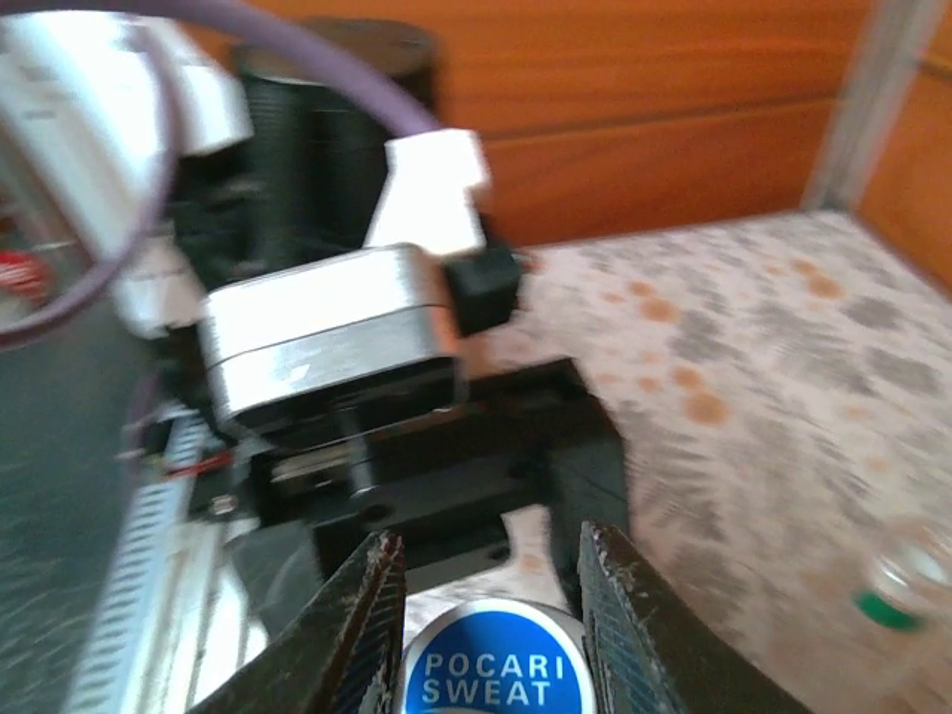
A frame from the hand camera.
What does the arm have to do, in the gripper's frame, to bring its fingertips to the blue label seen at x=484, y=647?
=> 1 mm to the left, 0 mm down, 17 mm back
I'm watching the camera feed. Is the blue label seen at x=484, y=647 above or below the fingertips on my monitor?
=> below
